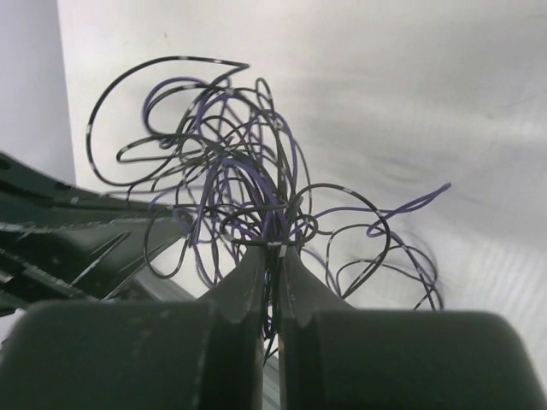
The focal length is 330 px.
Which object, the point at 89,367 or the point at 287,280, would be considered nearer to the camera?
the point at 89,367

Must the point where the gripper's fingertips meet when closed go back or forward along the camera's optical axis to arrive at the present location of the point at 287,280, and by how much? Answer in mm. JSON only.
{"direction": "back", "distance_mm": 57}

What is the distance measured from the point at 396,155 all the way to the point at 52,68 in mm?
633

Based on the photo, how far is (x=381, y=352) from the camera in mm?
30

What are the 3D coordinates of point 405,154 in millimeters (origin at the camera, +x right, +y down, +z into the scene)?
(78, -31, 199)

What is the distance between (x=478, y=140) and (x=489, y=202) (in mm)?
34

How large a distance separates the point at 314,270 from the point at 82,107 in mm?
422

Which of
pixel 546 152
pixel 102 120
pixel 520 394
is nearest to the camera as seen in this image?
pixel 520 394

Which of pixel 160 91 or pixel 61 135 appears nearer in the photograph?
pixel 160 91

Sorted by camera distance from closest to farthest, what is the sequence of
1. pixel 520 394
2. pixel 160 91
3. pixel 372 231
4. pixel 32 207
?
pixel 520 394 → pixel 32 207 → pixel 372 231 → pixel 160 91

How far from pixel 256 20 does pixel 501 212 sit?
21.4cm

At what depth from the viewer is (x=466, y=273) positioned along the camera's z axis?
0.614 feet

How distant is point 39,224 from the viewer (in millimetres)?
182

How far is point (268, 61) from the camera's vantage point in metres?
0.252

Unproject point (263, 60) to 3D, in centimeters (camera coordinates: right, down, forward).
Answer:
(-1.0, -11.2, 25.4)

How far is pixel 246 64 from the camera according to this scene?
265mm

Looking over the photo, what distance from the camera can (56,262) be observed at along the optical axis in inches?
7.66

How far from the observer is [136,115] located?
0.380 metres

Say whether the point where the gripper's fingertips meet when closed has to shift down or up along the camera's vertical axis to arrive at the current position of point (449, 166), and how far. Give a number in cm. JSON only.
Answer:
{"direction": "up", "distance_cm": 4.0}

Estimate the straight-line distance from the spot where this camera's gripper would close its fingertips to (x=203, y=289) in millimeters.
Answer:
234

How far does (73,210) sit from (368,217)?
18.3 centimetres

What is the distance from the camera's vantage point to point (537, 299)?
0.551 ft

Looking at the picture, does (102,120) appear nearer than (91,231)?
No

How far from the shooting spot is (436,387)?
0.091 ft

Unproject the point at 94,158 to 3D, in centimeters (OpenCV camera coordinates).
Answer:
(-26.1, -6.7, 46.8)

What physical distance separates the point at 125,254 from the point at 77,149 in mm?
381

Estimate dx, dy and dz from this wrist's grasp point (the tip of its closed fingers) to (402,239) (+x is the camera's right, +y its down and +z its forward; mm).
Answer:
(81, 4, 58)
